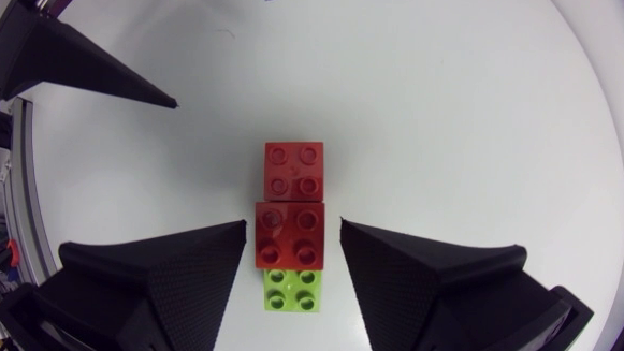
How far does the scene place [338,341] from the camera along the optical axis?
0.475 feet

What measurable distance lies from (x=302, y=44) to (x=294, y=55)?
1.1cm

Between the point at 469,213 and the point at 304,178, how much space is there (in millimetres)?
127

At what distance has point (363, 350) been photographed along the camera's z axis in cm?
14.4

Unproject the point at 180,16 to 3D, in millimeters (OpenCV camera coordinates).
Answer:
(-121, -148, 169)

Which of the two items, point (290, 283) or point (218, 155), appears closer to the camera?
point (290, 283)

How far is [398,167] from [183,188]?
0.148 metres

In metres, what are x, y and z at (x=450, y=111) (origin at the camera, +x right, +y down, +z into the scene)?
(0.105, -0.047, 0.159)

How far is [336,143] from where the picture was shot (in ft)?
0.514

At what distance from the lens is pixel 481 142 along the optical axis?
0.513ft

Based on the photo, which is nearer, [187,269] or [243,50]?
[187,269]

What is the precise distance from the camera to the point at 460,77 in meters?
0.161

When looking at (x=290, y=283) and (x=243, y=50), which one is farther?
(x=243, y=50)

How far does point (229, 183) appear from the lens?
15.5 cm

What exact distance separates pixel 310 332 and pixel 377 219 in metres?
0.091

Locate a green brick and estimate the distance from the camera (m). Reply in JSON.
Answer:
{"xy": [292, 289], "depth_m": 0.116}

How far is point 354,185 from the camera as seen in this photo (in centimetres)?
15.4

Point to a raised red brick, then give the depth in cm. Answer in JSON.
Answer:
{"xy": [289, 234], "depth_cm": 12.6}

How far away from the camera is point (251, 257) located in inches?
5.93
